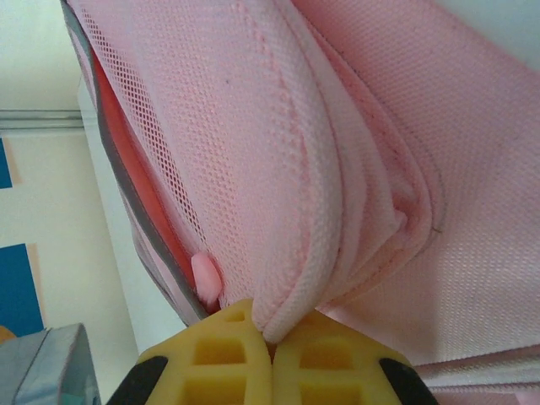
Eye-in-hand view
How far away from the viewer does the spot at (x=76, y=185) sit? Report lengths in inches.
26.5 in.
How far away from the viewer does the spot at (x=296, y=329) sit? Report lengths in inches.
2.9 in.
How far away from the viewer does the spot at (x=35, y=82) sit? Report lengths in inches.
22.2 in.
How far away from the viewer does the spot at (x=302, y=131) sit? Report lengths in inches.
2.7 in.
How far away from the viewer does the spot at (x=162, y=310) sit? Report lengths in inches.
17.8 in.
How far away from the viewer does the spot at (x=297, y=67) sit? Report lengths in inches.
2.7 in.
